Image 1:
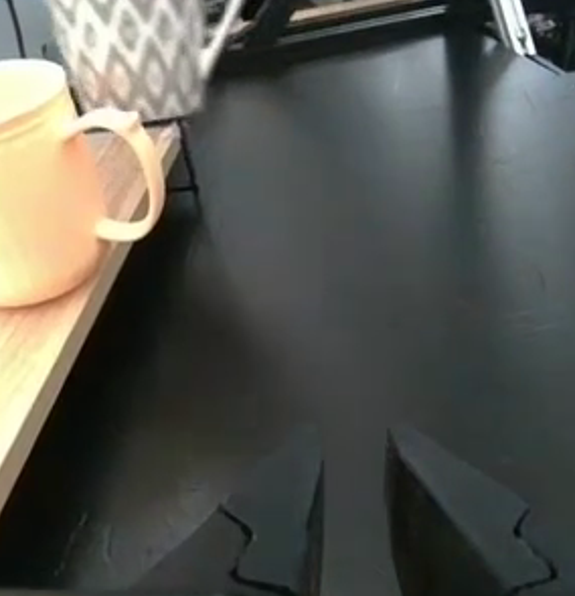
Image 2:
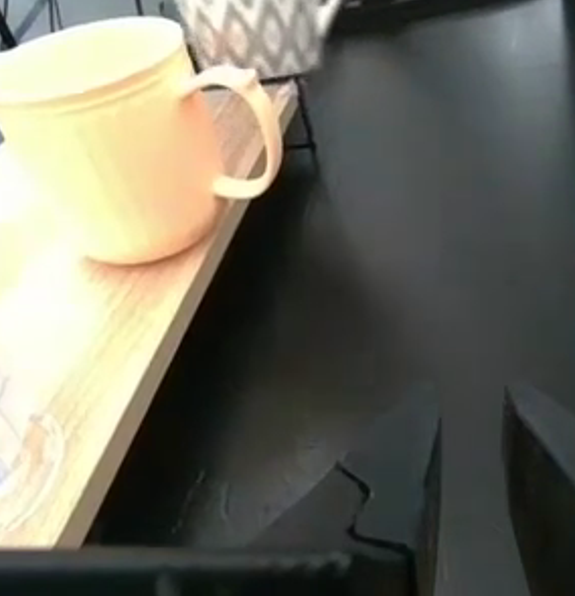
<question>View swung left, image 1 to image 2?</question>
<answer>Yes.</answer>
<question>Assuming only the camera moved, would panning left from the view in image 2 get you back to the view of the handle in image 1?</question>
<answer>No.</answer>
